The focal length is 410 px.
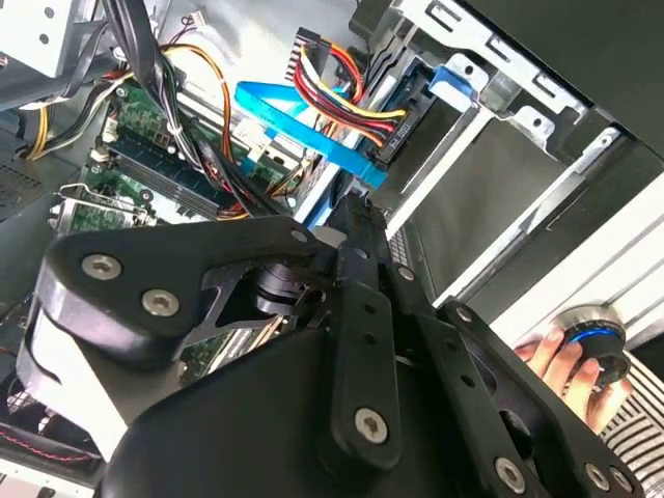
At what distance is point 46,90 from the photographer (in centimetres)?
21.6

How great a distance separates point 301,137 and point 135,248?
10.6cm

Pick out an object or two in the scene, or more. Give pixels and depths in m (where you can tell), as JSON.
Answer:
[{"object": "black plug", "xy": [399, 140], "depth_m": 0.172}, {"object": "flat blue disk wire", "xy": [302, 129]}]

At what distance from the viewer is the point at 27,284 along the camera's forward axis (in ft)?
1.223

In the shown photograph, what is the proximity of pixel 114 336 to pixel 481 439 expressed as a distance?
2.48 inches

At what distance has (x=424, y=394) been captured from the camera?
0.277ft

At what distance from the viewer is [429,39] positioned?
173 mm

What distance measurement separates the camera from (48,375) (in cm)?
7.2

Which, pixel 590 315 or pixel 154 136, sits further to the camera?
pixel 590 315

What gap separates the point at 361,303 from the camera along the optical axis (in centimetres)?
9.1

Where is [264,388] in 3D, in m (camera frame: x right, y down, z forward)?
(-0.011, 0.023, 0.068)

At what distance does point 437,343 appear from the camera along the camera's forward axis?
0.092 m

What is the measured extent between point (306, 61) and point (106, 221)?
0.911 ft

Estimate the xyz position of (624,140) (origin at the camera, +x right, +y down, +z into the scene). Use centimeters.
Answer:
(11.3, -4.1, 15.6)

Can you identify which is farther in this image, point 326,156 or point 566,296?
point 566,296

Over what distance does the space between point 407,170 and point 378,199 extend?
1.9 cm

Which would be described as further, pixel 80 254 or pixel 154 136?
pixel 154 136

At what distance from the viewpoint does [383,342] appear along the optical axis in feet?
0.269
